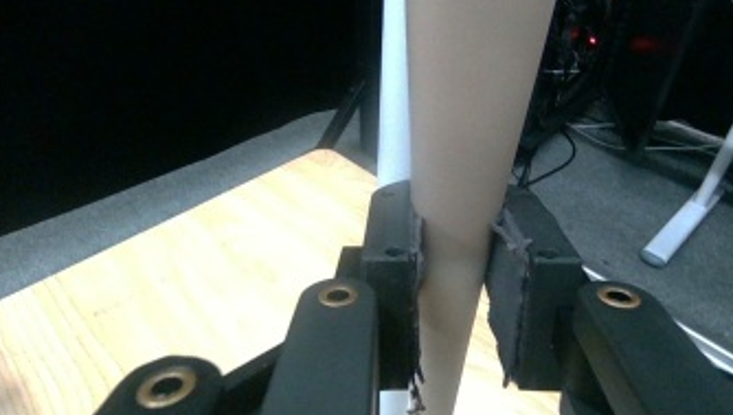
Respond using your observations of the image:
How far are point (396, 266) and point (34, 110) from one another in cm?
133.2

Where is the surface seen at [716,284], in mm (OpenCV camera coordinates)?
(980, 216, 1260)

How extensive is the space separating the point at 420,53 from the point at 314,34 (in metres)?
1.532

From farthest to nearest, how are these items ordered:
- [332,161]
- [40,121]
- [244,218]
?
1. [40,121]
2. [332,161]
3. [244,218]

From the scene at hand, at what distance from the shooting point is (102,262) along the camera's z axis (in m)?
0.514

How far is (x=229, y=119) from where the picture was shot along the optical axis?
145.6 centimetres

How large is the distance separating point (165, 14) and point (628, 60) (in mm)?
1590

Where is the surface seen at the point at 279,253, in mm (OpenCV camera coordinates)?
(-91, 49, 518)

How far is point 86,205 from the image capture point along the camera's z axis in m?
1.432

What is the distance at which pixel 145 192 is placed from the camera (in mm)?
1494

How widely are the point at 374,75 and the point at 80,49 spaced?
0.764m

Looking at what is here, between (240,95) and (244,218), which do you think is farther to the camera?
(240,95)

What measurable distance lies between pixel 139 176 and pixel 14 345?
100.8 cm

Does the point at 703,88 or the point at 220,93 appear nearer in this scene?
the point at 220,93

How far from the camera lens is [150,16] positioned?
3.920 feet

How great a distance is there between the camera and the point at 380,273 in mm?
76

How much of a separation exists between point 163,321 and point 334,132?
1.218m

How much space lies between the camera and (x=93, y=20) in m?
1.129

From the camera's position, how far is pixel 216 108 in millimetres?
1412

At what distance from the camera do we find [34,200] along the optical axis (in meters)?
1.230

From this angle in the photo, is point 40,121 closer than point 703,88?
Yes

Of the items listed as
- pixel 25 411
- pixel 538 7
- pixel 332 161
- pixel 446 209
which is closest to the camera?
pixel 538 7

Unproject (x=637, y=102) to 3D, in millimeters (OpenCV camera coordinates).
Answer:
(1016, -395, 1704)
